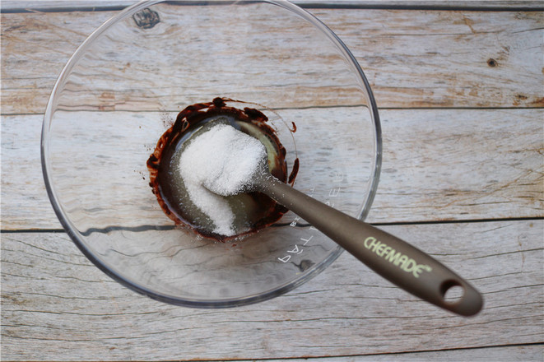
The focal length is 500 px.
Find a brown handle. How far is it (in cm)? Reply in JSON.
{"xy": [378, 250], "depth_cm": 30.1}
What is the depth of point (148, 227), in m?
0.45
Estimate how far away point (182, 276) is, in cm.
42.6
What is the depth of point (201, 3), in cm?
44.3
